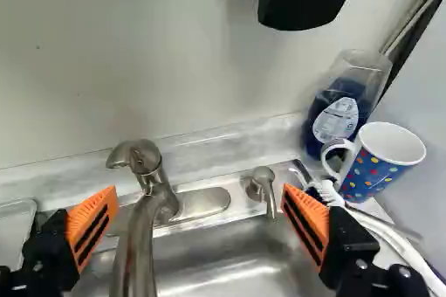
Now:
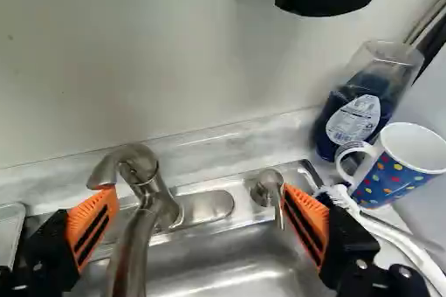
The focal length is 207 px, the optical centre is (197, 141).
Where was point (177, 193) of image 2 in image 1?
[177, 190]
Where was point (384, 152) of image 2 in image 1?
[362, 147]
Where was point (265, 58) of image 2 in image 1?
[255, 66]
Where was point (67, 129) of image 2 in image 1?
[79, 129]
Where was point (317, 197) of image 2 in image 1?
[308, 193]
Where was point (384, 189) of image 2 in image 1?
[365, 182]
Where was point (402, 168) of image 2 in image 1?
[379, 161]
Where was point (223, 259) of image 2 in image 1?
[221, 255]
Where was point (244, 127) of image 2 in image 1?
[239, 129]
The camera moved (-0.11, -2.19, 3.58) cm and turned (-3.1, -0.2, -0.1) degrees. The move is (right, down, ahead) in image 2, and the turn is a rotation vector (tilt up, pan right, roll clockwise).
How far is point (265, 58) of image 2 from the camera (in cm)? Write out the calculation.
Same point in image 1: (255, 66)
Lens distortion: small
Corrected for the turn = (255, 66) rotated by (3.1, 0.2, 0.1) degrees = (257, 53)
Disparity in x = 257 - 265 = -8 px, too small to triangulate
Estimated depth ≈ 30.1 cm
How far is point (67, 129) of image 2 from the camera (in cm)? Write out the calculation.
Same point in image 1: (79, 129)
Lens distortion: small
Corrected for the turn = (79, 129) rotated by (3.1, 0.2, 0.1) degrees = (79, 118)
Disparity in x = 79 - 67 = 12 px
Pixels from centre = 79 - 197 = -118 px
Depth = (focal length * move right - pixels from centre * move ahead) / disparity = (207 * (-0.11) - (-118) * 3.58) / 12 = (-22.77 - (-422.44)) / 12 = 399.67 / 12 = 33.3 cm
